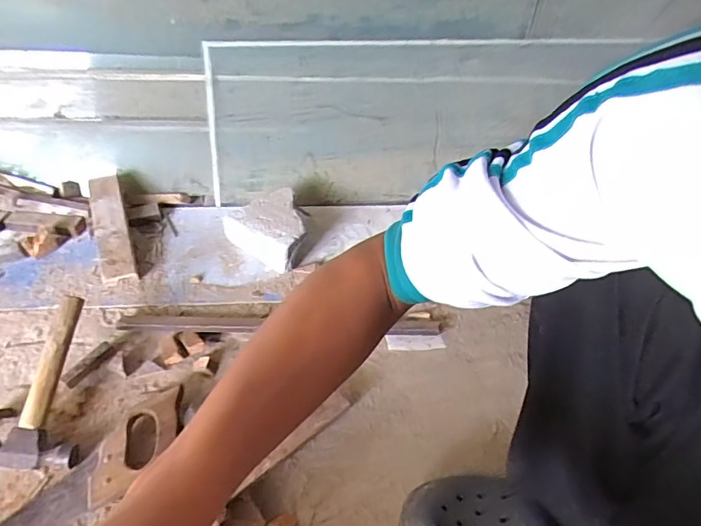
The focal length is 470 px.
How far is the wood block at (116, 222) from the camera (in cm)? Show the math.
Edges: (101, 177), (120, 279)
Real span ≈ 17.7 cm
Apparent span = sqrt((120 - 101)^2 + (279 - 177)^2) = 104 px
Distance from the camera = focal length * real span / apparent span = 470 * 17.7 / 104 = 80.0 cm
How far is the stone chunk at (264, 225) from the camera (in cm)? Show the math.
Edges: (236, 247), (303, 212)
Real span ≈ 13.2 cm
Apparent span = sqrt((303 - 236)^2 + (247 - 212)^2) = 76 px
Distance from the camera = focal length * real span / apparent span = 470 * 13.2 / 76 = 81.6 cm
